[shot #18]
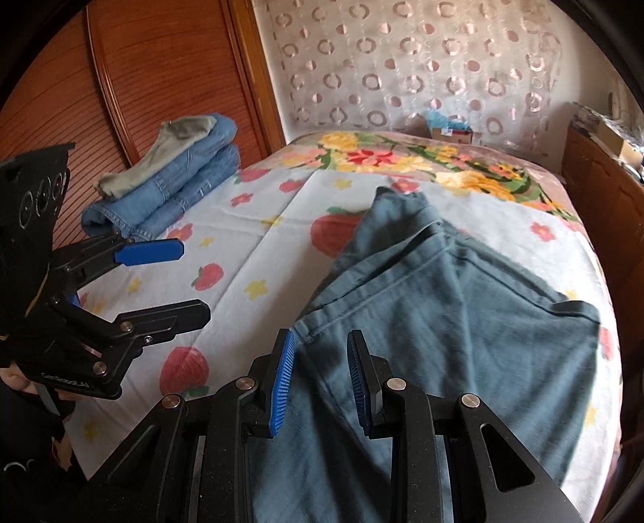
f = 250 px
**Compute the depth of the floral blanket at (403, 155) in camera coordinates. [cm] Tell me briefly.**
Depth: 92.5 centimetres.

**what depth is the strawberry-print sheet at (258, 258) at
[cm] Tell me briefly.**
Approximately 23.9 centimetres.

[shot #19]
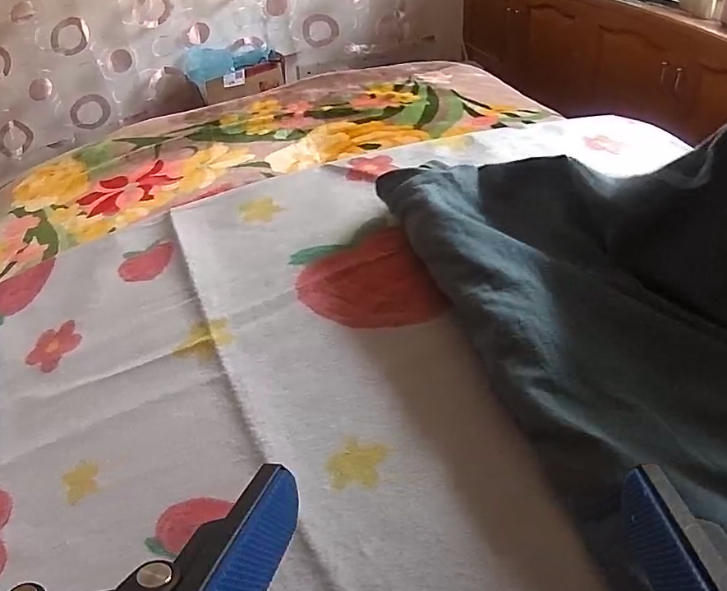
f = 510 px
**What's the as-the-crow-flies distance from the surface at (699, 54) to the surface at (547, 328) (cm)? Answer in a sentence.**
It's about 133.2 centimetres.

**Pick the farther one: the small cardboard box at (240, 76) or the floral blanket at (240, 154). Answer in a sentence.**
The farther one is the small cardboard box.

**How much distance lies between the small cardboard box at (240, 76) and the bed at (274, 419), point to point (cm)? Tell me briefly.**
Around 164.1 centimetres.

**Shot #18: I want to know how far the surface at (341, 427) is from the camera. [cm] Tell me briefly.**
Looks like 12.2 centimetres.

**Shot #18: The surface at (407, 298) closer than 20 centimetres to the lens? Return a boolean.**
true

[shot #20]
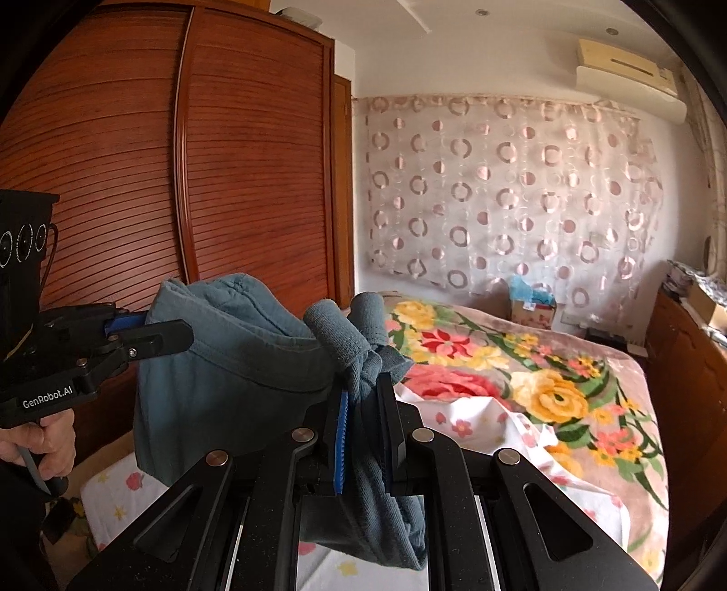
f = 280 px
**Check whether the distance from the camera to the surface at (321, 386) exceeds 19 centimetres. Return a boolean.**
false

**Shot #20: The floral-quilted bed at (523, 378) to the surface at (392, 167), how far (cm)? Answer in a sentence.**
That's roughly 170.6 centimetres.

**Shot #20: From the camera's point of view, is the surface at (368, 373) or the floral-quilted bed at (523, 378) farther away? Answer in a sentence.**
The floral-quilted bed at (523, 378) is deeper.

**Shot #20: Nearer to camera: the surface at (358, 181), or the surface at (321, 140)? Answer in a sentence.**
That's the surface at (321, 140).

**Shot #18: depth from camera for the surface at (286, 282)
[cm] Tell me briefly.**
Looks like 21.2 centimetres.

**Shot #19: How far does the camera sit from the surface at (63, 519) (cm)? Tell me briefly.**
Depth: 15.3 centimetres.

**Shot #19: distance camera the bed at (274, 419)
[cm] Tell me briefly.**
Close to 18.1 centimetres.

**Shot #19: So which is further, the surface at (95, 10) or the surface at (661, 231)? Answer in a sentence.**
The surface at (95, 10) is more distant.

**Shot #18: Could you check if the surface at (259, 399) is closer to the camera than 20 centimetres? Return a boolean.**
true

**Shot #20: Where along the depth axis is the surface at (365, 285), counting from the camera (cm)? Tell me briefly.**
239.7 centimetres, roughly.

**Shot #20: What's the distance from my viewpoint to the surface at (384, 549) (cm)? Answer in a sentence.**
That's 8.2 centimetres.

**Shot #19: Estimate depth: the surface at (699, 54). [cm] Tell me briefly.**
Maybe 102.3 centimetres.

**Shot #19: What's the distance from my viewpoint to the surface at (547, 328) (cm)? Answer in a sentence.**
It's roughly 18.5 centimetres from the lens.

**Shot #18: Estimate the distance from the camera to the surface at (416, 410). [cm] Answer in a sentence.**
The surface at (416, 410) sits about 6.5 centimetres away.

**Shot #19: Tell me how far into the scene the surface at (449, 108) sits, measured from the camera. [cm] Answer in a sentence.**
It's about 106.2 centimetres away.

